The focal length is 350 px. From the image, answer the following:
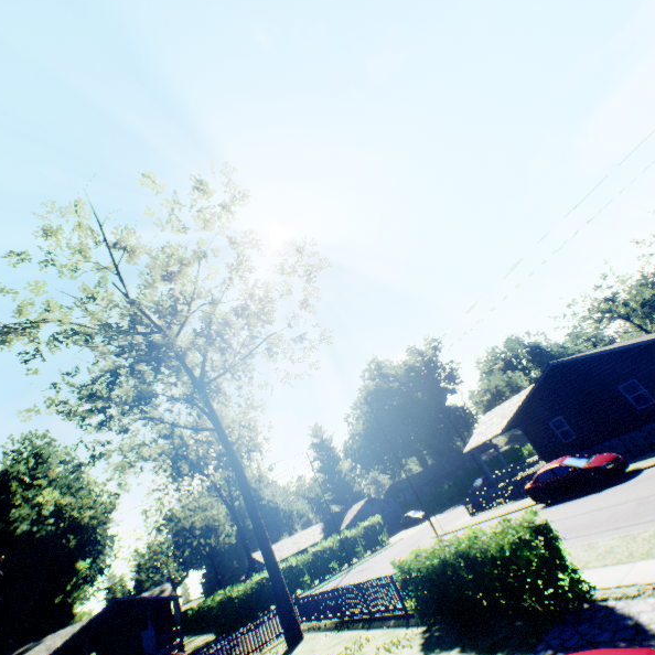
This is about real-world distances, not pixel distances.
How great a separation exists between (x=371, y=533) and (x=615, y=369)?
30.0 m

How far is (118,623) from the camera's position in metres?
31.6

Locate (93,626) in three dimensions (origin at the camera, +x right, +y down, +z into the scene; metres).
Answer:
(-21.23, 27.19, 30.79)

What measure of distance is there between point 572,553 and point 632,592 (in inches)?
148

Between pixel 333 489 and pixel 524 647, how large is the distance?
222 feet

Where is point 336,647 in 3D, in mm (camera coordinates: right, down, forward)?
(326, 11389, 12201)

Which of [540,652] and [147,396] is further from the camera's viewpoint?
[147,396]

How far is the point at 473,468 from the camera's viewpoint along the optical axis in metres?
52.1

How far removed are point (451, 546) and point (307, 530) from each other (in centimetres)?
5293

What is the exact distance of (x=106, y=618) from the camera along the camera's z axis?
31.5m

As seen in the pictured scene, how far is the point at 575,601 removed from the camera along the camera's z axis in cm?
692

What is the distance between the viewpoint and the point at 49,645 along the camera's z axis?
33.5 metres

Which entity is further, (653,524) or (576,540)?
(576,540)

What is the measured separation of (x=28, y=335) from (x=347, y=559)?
3529 cm

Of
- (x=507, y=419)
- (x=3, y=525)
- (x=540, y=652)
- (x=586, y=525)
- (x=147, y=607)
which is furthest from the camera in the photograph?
(x=3, y=525)

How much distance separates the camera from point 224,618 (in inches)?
1178

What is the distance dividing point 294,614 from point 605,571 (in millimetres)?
13854

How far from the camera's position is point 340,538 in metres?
37.7

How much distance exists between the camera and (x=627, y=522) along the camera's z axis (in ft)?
35.2

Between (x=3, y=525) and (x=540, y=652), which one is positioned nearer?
(x=540, y=652)

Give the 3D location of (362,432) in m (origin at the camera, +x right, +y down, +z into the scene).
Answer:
(7.59, 23.40, 77.16)

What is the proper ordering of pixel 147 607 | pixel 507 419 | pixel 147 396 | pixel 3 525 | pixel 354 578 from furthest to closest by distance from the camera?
pixel 3 525 → pixel 147 607 → pixel 507 419 → pixel 354 578 → pixel 147 396

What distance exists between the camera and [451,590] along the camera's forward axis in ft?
29.7
